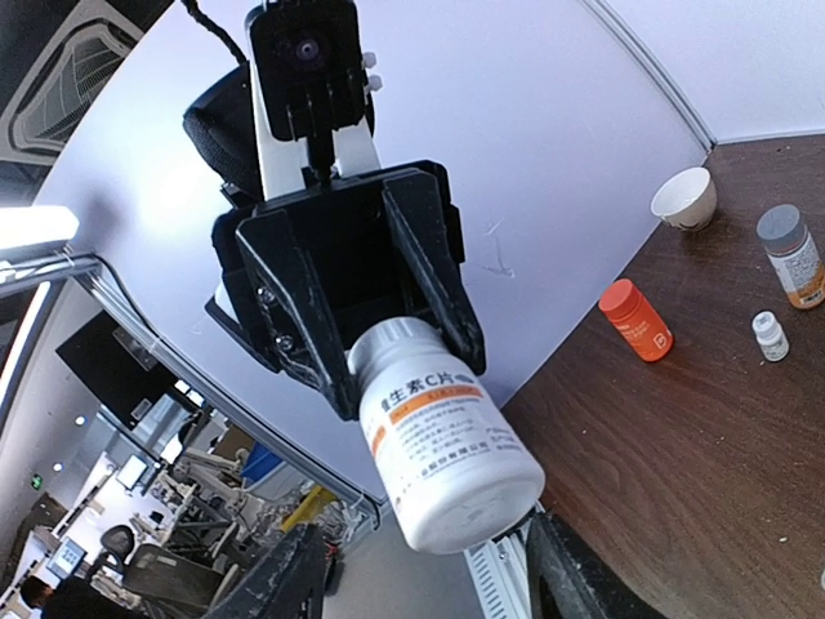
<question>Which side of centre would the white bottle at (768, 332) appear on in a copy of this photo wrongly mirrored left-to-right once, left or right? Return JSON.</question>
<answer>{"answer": "left"}</answer>
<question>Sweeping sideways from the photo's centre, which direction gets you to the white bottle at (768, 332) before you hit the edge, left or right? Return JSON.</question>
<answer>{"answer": "right"}</answer>
